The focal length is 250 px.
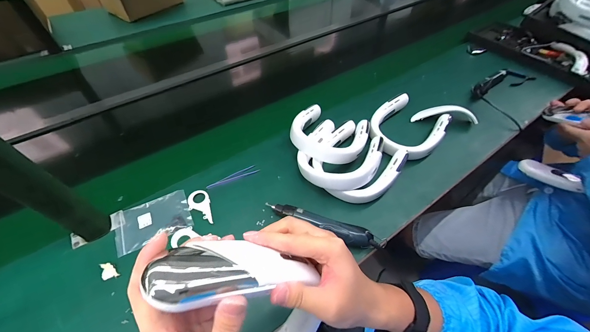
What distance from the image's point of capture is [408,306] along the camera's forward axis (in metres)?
0.274

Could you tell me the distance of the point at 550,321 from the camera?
30.7cm

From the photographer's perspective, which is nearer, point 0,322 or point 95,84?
point 0,322

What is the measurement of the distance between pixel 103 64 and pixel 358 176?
1.410 metres

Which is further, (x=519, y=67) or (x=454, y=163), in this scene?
(x=519, y=67)

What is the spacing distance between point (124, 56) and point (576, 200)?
1870 mm

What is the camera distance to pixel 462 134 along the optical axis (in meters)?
0.744

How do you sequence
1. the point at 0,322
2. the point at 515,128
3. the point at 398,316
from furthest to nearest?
the point at 515,128
the point at 0,322
the point at 398,316

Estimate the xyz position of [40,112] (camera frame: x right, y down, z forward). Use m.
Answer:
(-1.157, -0.243, 1.126)

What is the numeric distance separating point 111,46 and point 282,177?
1242mm

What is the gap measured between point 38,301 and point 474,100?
1.269 metres

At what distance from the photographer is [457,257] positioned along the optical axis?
2.610 ft

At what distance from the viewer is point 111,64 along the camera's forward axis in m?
1.269

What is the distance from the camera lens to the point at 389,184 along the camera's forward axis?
58.1cm

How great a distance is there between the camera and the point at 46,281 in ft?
1.561

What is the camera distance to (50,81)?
1.087m

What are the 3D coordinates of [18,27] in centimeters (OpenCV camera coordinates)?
(-104.1, -52.2, 93.5)

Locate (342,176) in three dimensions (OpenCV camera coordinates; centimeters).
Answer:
(10.5, 2.2, 54.2)

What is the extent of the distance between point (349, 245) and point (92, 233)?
52.5 centimetres

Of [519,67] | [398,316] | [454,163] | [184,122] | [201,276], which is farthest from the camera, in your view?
[184,122]

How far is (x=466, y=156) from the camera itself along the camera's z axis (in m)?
0.661

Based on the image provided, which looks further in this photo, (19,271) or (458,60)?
(458,60)

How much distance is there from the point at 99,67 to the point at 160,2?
445 millimetres
